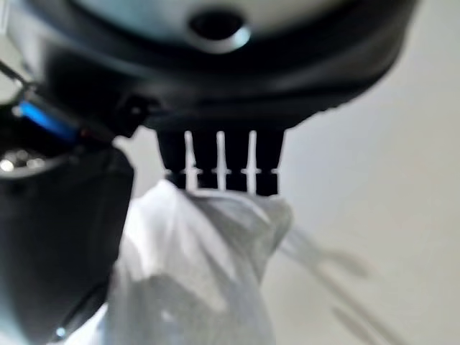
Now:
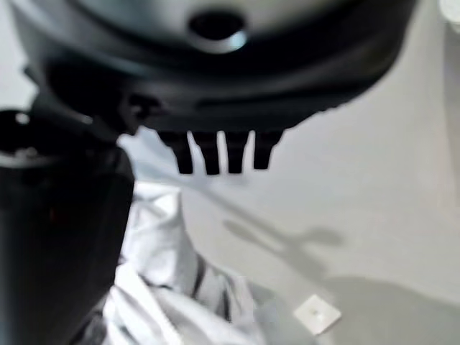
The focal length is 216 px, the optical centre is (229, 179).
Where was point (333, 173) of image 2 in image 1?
out of view
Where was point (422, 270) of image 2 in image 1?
out of view
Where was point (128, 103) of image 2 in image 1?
on the gripper
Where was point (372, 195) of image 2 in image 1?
out of view
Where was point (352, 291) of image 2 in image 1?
out of view
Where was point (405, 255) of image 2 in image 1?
out of view
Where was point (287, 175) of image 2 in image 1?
[447, 295]
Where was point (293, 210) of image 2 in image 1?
[448, 336]
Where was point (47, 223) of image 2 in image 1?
on the gripper
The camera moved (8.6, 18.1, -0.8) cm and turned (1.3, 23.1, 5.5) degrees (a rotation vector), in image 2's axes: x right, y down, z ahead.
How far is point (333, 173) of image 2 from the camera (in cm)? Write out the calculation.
Same point in image 1: out of view, so can't triangulate
Estimated depth: about 45.5 cm
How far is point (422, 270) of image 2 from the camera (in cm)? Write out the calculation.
Same point in image 1: out of view, so can't triangulate
Estimated depth: about 47.2 cm
